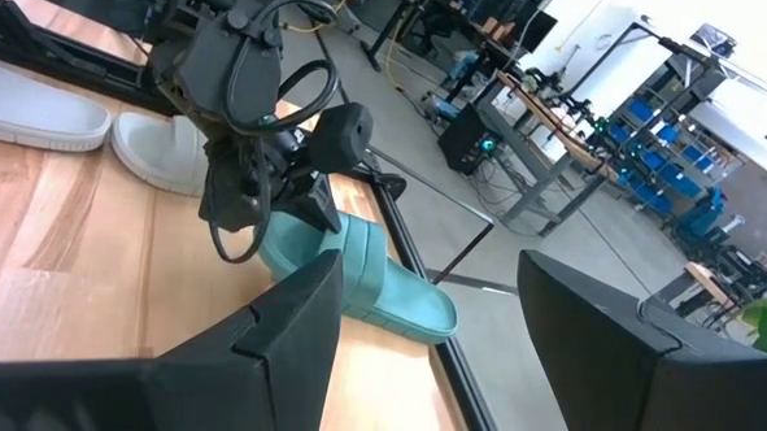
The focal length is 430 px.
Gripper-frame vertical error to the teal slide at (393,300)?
The gripper should go 213 millimeters down.

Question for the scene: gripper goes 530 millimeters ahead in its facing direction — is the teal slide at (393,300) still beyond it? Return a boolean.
false

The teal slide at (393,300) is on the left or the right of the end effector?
Left, as far as I can tell.

